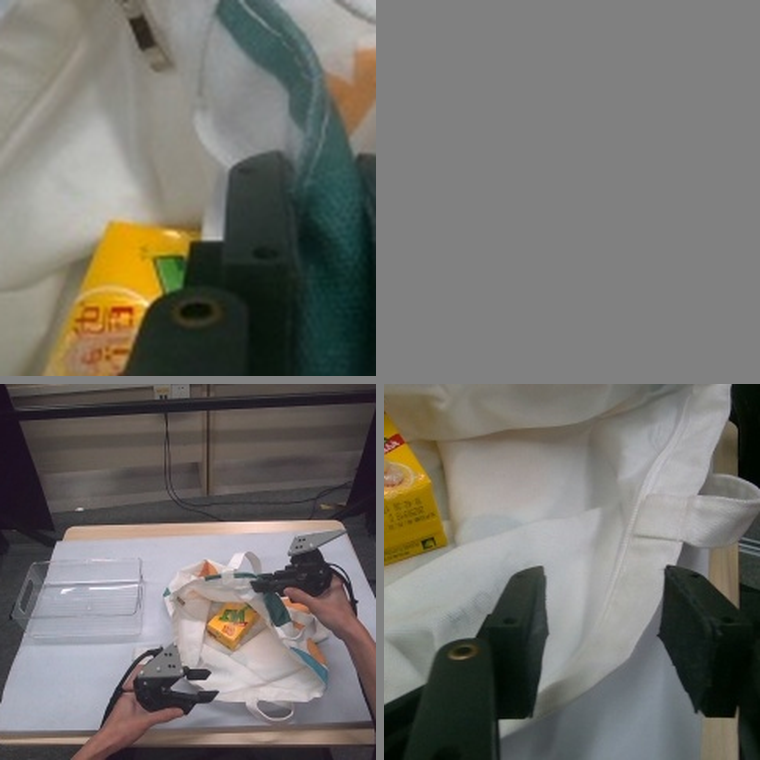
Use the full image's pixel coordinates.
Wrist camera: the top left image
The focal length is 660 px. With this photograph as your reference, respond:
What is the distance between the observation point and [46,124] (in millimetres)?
237

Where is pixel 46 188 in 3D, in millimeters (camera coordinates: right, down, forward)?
(-50, 0, 242)

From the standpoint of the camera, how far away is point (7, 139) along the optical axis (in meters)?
0.239

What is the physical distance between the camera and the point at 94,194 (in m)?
0.239

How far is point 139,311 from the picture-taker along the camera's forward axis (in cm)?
19.6

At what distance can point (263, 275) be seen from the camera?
0.238 ft

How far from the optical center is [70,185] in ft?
0.789

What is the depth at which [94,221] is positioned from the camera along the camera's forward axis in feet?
0.786

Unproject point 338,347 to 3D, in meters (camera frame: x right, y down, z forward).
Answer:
(0.019, 0.020, 0.082)

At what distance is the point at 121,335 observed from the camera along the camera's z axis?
192mm

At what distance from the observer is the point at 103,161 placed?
237mm
